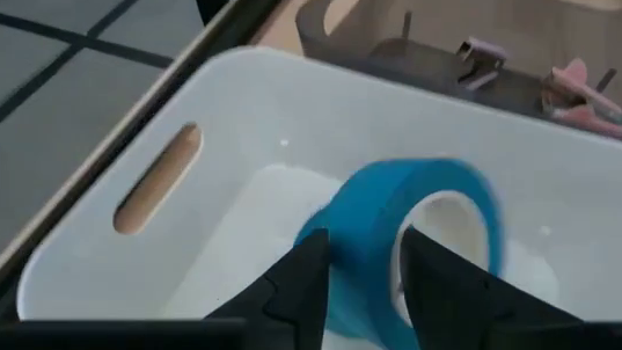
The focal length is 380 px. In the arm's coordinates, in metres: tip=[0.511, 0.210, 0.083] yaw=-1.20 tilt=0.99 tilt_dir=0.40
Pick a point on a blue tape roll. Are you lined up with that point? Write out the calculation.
Blue tape roll: at (364, 198)
Spot straight below the gripper: (367, 244)
Error right in the picture ≈ -0.002 m
Error up in the picture ≈ 0.007 m
Picture right, in the arm's axes = (cos(yaw), sin(yaw)) = (cos(-1.20), sin(-1.20)) = (0.362, -0.932)
Picture up, in the arm's axes = (-sin(yaw), cos(yaw)) = (0.932, 0.362)
Move = error right × picture right + error up × picture up = -0.002 × (0.362, -0.932) + 0.007 × (0.932, 0.362) = (0.006, 0.004) m
Goal = tip + move = (0.511, 0.210) + (0.006, 0.004) = (0.517, 0.214) m
Length of the move = √(0.006² + 0.004²) = 0.007 m
Lined up (within 0.02 m)? 0.007 < 0.02, so yes
